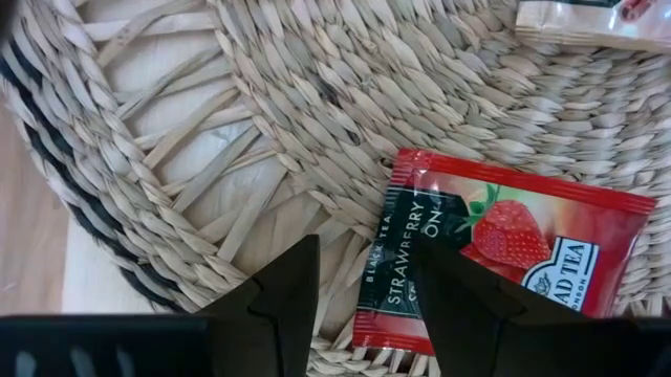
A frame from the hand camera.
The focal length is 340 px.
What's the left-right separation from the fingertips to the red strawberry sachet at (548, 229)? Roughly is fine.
5 cm right
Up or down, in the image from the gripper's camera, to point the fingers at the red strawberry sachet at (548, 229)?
up
